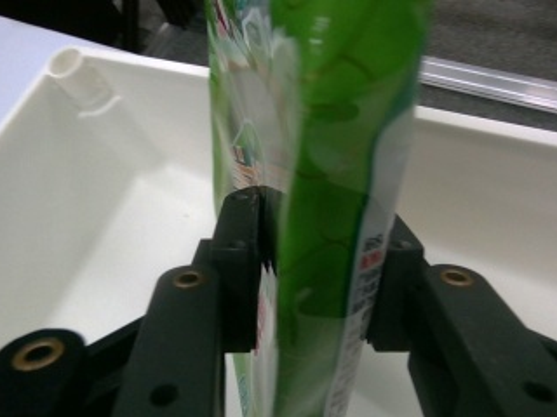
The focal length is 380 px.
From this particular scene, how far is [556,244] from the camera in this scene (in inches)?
5.43

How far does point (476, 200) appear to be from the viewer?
5.40 inches

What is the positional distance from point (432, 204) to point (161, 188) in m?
0.154

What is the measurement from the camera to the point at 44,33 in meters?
0.331

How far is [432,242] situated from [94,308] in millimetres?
178

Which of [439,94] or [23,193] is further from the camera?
[439,94]

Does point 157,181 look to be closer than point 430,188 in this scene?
No

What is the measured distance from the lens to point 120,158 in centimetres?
21.6

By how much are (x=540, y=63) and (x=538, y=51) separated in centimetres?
4.3

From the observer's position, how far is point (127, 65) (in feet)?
0.535

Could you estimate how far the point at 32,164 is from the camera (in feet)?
0.572

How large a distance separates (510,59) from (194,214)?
3.714ft

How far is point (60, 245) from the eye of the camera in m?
0.198

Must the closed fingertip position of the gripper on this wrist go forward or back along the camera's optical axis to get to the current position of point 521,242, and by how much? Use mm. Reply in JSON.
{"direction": "forward", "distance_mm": 34}

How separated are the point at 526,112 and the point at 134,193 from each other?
104.5 cm

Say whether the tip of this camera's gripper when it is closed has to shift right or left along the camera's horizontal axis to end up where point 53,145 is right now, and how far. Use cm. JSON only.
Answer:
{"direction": "left", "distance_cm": 11.7}

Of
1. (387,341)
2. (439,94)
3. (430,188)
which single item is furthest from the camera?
(439,94)

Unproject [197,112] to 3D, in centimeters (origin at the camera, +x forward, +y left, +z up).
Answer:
(17.0, 3.6, 4.4)

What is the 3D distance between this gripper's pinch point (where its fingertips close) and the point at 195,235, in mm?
113

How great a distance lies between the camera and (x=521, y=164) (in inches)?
4.46

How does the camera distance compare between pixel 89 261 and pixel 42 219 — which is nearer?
pixel 42 219

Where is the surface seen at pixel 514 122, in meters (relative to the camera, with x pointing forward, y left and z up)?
(0.952, -0.599, 0.219)

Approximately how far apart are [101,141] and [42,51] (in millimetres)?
189

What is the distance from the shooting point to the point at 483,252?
0.536 ft

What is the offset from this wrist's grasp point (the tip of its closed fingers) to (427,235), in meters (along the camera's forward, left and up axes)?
(0.060, -0.059, -0.006)

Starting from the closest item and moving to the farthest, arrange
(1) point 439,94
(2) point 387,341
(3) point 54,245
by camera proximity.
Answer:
(2) point 387,341 → (3) point 54,245 → (1) point 439,94

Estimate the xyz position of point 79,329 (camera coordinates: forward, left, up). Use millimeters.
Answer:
(202, 107, -65)
